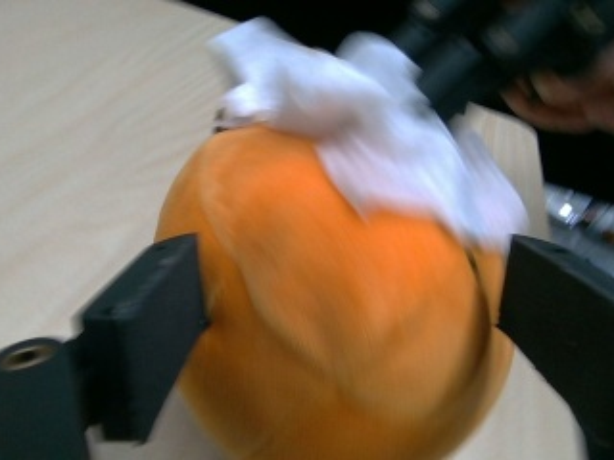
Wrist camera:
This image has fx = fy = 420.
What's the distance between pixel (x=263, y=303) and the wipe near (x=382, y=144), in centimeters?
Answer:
5.5
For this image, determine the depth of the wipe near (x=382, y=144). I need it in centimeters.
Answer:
11.2
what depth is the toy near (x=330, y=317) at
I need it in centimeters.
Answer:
9.8
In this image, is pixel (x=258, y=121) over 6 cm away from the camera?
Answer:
yes
